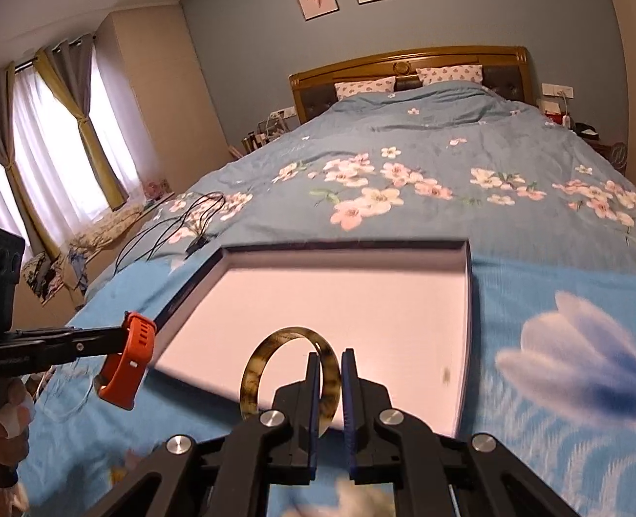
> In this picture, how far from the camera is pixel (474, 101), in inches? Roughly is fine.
approximately 53 inches
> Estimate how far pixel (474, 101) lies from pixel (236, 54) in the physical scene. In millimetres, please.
approximately 2072 millimetres
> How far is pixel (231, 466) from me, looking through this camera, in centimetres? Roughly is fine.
approximately 6 centimetres
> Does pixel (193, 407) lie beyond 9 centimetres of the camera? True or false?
true
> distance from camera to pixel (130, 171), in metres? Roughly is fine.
approximately 2.34 metres
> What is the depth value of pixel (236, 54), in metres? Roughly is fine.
approximately 2.21 metres
